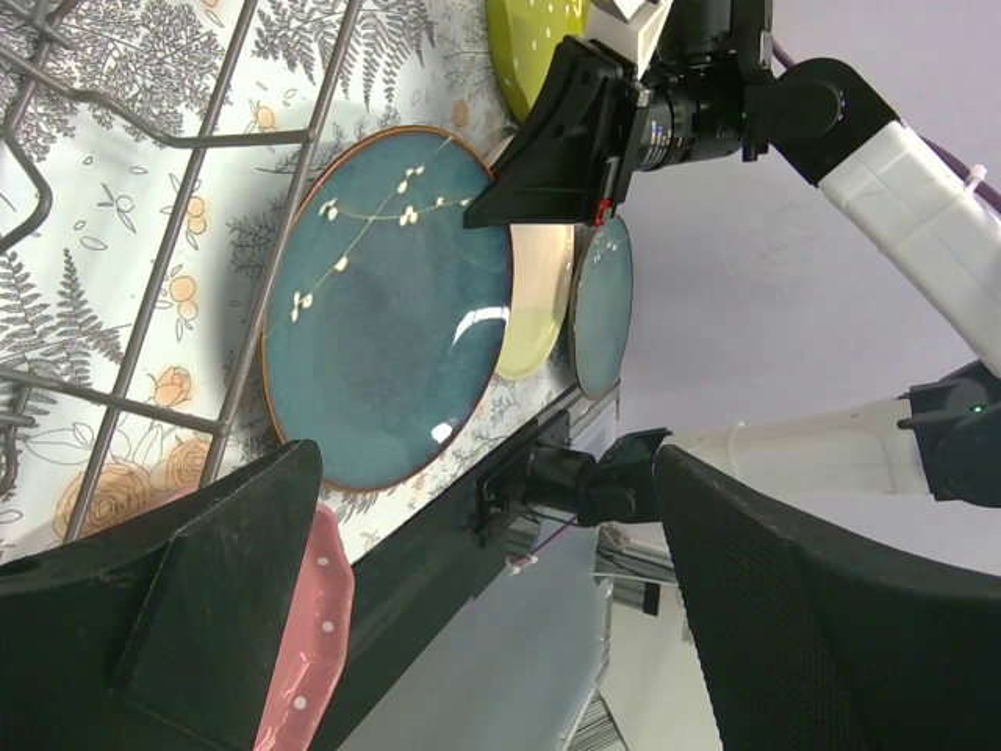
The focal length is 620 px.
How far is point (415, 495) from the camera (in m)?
0.456
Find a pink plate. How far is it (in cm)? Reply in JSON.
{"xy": [315, 642], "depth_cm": 36.0}
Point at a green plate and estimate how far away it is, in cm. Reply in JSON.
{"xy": [526, 27], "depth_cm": 48.9}
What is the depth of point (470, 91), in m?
0.448
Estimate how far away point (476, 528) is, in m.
0.548
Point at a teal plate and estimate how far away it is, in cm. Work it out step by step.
Location: (391, 305)
Opposite edges: (339, 487), (441, 132)
Span in the image = √((441 - 339)² + (487 - 132)²) = 369 px
Actual span ≈ 20.9 cm
Distance from the camera = focal length · actual span / span in the image = 620 · 20.9 / 369 = 35.1 cm
